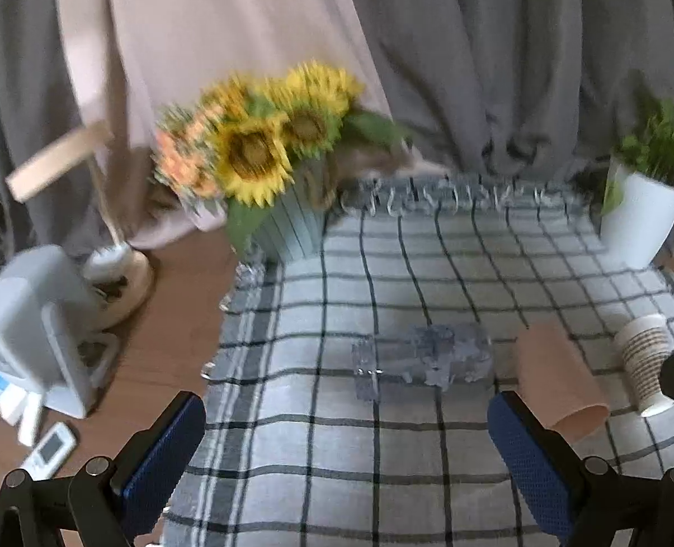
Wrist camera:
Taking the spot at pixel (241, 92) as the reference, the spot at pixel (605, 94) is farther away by 54 mm.
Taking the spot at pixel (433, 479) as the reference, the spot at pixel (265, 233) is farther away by 228 mm.
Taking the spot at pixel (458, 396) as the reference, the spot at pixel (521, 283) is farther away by 106 mm.
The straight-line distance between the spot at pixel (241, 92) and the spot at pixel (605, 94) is 579 mm.
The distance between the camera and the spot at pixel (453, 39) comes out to 382 mm.
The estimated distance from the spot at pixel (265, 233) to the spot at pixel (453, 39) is 389 mm.
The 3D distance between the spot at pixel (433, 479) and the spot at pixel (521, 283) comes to 284 mm.
